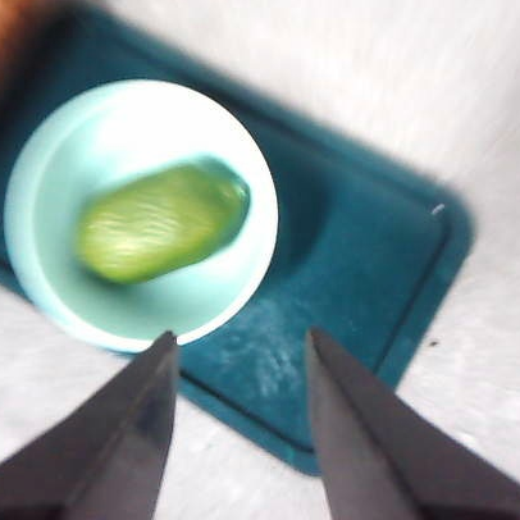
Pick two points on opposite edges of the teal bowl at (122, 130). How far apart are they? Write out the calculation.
Actual span ≈ 12.3 cm
Edge pixels: (44, 312), (236, 120)
Apparent span = √((236 - 44)² + (312 - 120)²) = 272 px
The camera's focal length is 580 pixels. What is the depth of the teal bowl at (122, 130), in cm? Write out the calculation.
Depth = focal length × actual span / apparent span = 580 × 12.3 / 272 = 26.2 cm
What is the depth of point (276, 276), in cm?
30.6
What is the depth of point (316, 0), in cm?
32.4
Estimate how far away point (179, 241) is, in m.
0.27
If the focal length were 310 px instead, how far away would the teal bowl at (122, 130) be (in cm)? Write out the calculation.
Depth = focal length × actual span / apparent span = 310 × 12.3 / 272 = 14.0 cm
